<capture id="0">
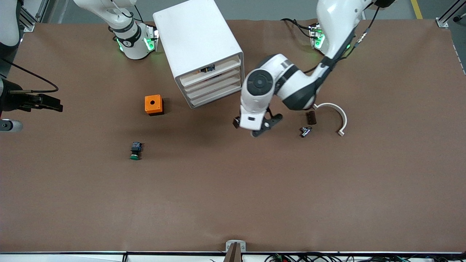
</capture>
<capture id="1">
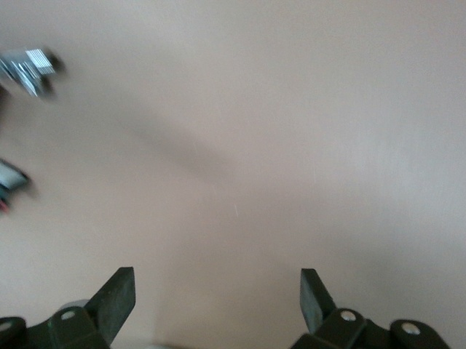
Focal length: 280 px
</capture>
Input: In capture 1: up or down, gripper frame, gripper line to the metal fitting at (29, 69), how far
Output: 16.1 centimeters up
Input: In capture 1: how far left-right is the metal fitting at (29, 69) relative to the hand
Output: 19.8 centimeters left
